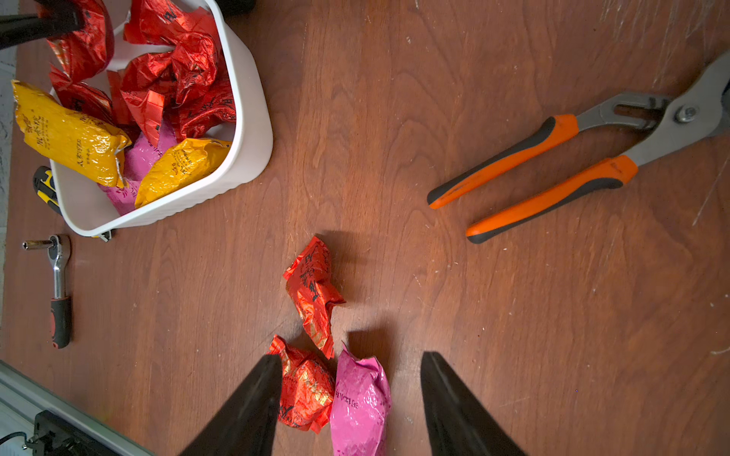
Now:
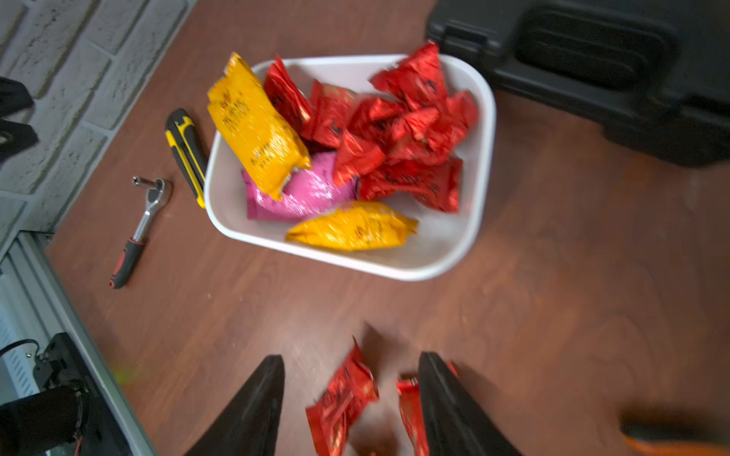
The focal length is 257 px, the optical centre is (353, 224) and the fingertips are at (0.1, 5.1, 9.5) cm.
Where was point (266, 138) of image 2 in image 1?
[75, 136]
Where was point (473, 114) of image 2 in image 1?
[209, 22]
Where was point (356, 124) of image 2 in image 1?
[138, 83]
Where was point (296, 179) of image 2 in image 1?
[133, 162]
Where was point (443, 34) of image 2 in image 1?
out of view
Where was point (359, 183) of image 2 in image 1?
[177, 133]
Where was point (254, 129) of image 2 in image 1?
[62, 134]
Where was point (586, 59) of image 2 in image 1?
out of view
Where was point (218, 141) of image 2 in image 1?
[53, 166]
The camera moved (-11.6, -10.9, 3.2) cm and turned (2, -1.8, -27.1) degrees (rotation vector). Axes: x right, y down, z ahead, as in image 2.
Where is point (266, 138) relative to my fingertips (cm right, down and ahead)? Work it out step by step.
Match in image 1: (75, 136)
Lens distortion: small
Corrected for the turn = (75, 136) rotated by (-2, 1.8, 27.1) degrees = (161, 39)
Shift in x = 161 - 266 = -105 px
Pixels from centre = 161 - 353 = -192 px
Depth = (focal length · move right - pixels from centre · move ahead) / shift = (257 · (-11.6) - (-192) · 3.2) / (-105) = (-2981.2 - (-614.4)) / (-105) = -2366.8 / (-105) = 22.5 cm
Right of the camera ≈ -7.6 cm
Down from the camera ≈ -7.1 cm
Offset = (right, down, depth) - fingertips = (-7.6, -7.1, 22.5) - (0.1, 5.1, 9.5) = (-7.7, -12.2, 13.0) cm
Between the fingers? no
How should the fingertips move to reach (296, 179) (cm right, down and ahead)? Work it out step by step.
Match in image 1: (133, 162)
Lens distortion: small
Corrected for the turn = (133, 162) rotated by (-2, 1.8, 27.1) degrees = (197, 85)
Shift in x = 197 - 296 = -99 px
Pixels from centre = 197 - 353 = -156 px
Depth = (focal length · move right - pixels from centre · move ahead) / shift = (257 · (-11.6) - (-156) · 3.2) / (-99) = (-2981.2 - (-499.2)) / (-99) = -2482 / (-99) = 25.1 cm
Right of the camera ≈ -5.6 cm
Down from the camera ≈ -4.1 cm
Offset = (right, down, depth) - fingertips = (-5.6, -4.1, 25.1) - (0.1, 5.1, 9.5) = (-5.7, -9.2, 15.6) cm
Between the fingers? no
